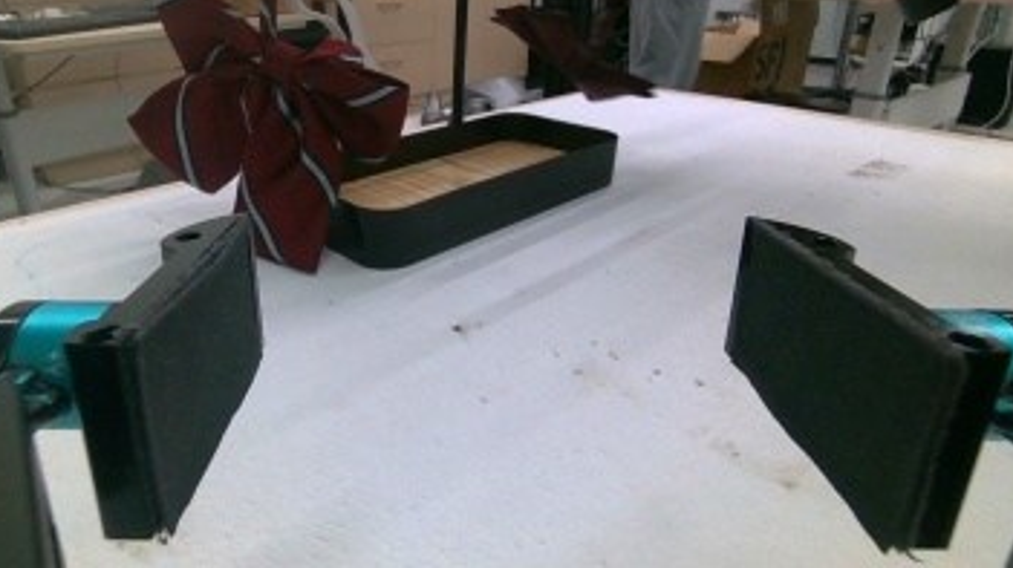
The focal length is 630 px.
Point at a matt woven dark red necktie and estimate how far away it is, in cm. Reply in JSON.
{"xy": [272, 108], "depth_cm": 29.9}
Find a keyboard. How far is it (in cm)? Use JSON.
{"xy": [21, 27], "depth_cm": 124.5}
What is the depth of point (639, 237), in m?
0.327
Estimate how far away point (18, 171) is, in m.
1.590
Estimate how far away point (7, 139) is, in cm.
155.4
